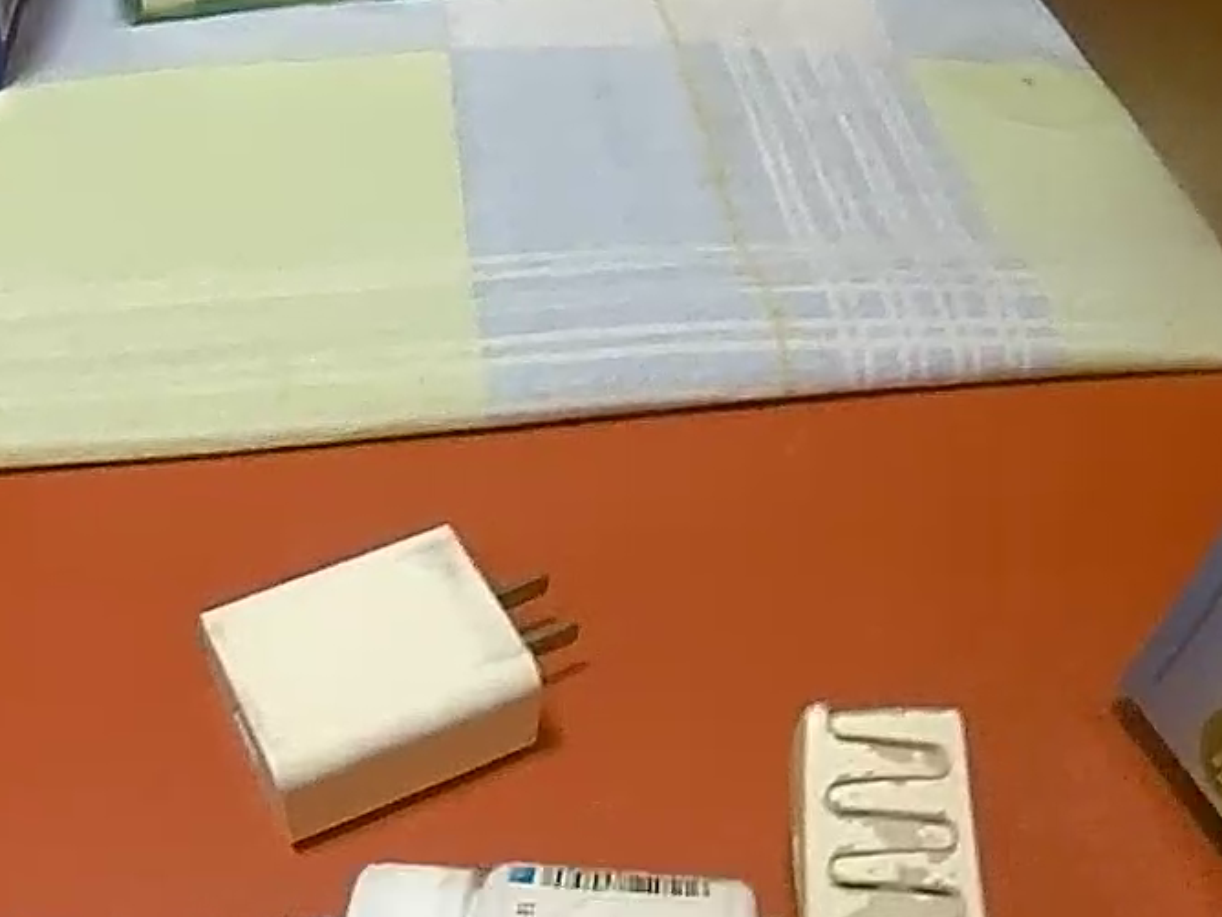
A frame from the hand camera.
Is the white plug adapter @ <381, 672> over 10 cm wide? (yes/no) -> no
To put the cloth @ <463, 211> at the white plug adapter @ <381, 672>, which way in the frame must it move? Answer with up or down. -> down
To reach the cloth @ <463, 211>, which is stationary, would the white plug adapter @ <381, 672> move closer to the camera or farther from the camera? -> farther
